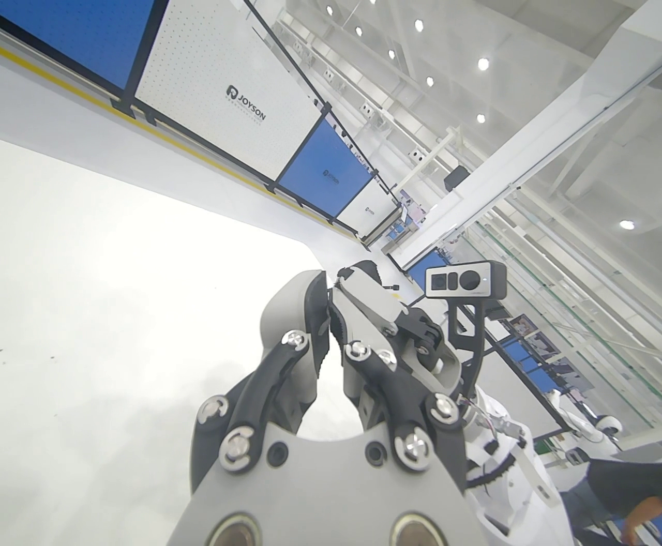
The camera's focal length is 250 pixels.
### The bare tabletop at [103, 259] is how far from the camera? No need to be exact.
28 centimetres.

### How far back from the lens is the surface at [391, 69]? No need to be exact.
490 centimetres.

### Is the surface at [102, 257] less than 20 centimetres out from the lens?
Nope.

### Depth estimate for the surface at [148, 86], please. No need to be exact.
148 centimetres.

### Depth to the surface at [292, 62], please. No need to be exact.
177 centimetres.

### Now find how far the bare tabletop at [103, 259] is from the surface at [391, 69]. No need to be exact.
676 centimetres.

